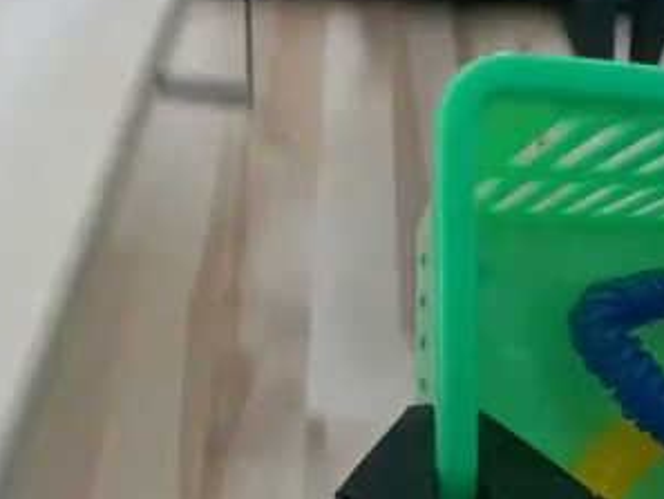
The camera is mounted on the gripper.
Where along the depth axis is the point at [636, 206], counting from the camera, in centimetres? Estimated at 14.5 centimetres.
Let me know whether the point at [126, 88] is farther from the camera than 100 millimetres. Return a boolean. true
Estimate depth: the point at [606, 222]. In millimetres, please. The point at [606, 222] sits about 153 millimetres away.
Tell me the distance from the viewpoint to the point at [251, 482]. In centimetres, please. 30.4 centimetres or so.
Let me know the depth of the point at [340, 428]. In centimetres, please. 32.2 centimetres.
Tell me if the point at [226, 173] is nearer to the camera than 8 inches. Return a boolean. false
